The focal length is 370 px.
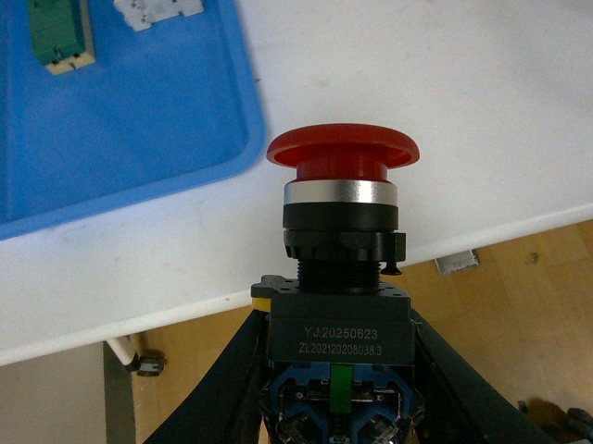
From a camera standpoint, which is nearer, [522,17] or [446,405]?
[446,405]

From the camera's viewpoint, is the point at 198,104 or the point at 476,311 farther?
the point at 476,311

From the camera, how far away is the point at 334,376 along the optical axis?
3.04 inches

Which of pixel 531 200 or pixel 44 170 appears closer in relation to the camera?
pixel 531 200

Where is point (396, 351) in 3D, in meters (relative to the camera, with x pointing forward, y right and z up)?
(0.076, 0.021, -0.026)

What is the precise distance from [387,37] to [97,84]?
279 mm

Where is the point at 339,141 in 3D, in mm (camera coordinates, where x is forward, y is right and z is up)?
(77, 9, 18)

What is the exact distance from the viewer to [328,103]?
12.72 inches

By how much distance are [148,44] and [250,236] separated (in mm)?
225

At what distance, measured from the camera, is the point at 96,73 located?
0.36 m

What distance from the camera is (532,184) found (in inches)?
11.32

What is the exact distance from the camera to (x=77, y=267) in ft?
1.00

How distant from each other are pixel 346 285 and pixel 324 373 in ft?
0.06

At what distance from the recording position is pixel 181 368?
3.646ft

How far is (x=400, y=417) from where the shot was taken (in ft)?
0.26

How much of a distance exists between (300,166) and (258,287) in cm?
3.0

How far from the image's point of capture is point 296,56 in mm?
341

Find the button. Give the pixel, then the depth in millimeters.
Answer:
(342,232), 79 millimeters
